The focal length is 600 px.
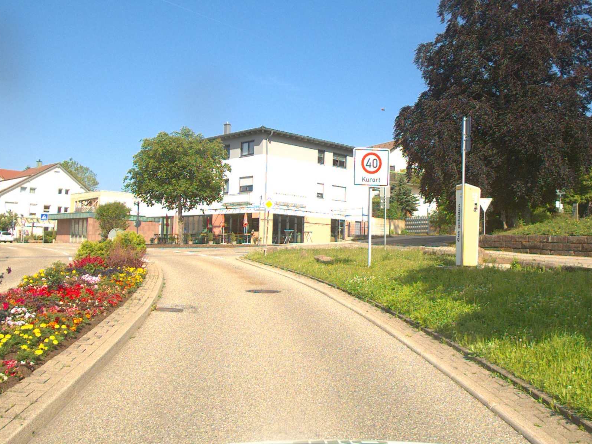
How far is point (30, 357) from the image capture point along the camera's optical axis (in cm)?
559

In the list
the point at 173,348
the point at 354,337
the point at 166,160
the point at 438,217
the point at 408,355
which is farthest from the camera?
the point at 438,217

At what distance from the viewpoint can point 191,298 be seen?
1228cm

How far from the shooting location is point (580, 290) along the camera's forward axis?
8.50m

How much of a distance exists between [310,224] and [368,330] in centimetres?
4316

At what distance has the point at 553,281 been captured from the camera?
9662 mm

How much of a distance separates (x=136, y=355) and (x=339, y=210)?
47.4 metres

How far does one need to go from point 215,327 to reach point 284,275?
9.21 meters

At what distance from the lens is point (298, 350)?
728cm

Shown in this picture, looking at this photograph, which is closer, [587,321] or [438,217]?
[587,321]

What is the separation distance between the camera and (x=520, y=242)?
30.0 metres

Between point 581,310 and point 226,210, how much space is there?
4531cm

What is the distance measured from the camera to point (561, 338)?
19.3ft

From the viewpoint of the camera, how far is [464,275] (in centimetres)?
1166

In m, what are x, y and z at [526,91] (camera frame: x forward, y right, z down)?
(34.31, 13.35, -7.21)

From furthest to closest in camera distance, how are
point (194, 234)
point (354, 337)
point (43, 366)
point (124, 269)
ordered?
point (194, 234)
point (124, 269)
point (354, 337)
point (43, 366)

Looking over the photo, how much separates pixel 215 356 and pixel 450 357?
105 inches

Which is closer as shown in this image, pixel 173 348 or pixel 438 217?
pixel 173 348

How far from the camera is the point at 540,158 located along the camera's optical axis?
32.6 m

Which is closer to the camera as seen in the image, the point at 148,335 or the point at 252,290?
the point at 148,335

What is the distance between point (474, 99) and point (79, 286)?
35349 millimetres

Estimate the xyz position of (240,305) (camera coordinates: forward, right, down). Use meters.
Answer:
(11.24, -1.05, 1.50)

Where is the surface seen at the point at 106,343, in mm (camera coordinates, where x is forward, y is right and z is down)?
(6853, -2158, 1316)
